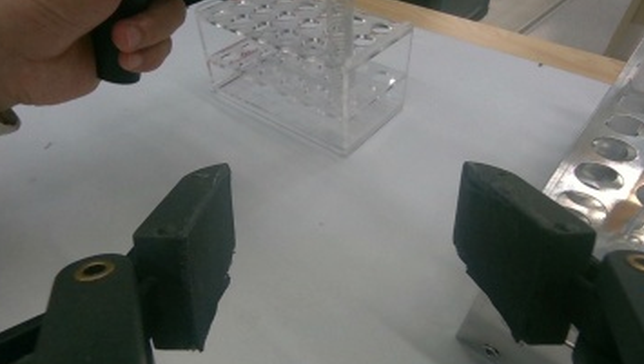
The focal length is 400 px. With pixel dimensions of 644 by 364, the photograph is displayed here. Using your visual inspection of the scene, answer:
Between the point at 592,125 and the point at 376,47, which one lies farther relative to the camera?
the point at 376,47

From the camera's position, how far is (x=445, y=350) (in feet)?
0.62

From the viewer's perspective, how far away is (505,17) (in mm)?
2115

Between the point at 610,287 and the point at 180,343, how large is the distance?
7.6 centimetres

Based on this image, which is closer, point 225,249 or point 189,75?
point 225,249

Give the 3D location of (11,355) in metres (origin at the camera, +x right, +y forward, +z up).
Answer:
(-0.050, 0.061, -0.028)

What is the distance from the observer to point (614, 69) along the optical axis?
414 mm

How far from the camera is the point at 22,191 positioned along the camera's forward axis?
276mm

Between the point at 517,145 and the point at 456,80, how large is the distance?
9.8 cm

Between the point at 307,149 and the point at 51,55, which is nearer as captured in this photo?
the point at 51,55

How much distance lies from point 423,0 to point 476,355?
1517 millimetres

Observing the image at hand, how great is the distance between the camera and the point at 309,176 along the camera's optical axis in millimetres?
281

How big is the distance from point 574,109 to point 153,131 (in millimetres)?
348

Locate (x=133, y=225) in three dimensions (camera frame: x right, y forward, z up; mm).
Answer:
(-122, 252, -28)

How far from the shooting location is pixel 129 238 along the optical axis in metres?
0.24

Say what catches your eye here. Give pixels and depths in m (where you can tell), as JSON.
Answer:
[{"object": "metal rack", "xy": [630, 149], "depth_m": 0.181}, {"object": "clear plastic rack", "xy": [305, 60]}]

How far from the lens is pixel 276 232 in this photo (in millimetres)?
245

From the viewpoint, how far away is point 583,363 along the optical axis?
2.68 inches
